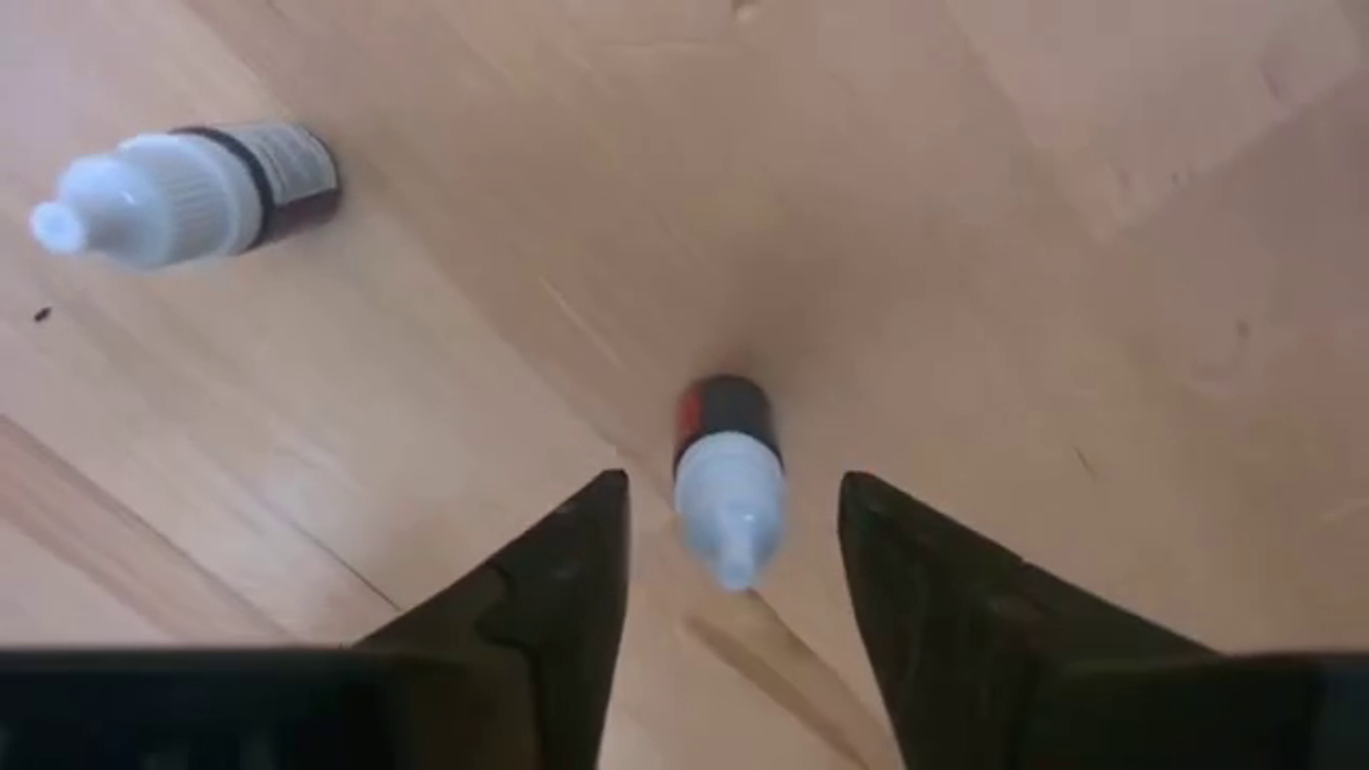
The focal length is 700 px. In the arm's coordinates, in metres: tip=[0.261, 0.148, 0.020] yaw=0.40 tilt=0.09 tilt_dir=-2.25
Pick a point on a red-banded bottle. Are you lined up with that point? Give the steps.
Red-banded bottle: at (728, 475)
Where the gripper would land: (753, 504)
Gap right in the image ≈ -0.004 m
Gap up in the image ≈ 0.006 m
Image right, in the arm's axes = (cos(yaw), sin(yaw)) = (cos(0.40), sin(0.40)) = (0.921, 0.389)
Image up, in the arm's axes = (-sin(yaw), cos(yaw)) = (-0.389, 0.921)
Move = gap right × image right + gap up × image up = -0.004 × (0.921, 0.389) + 0.006 × (-0.389, 0.921) = (-0.006, 0.004) m
Target = tip + move = (0.261, 0.148) + (-0.006, 0.004) = (0.255, 0.152) m
Length of the move = √((-0.006)² + 0.004²) = 0.007 m
Lined up (within 0.02 m)? 0.007 < 0.02, so yes
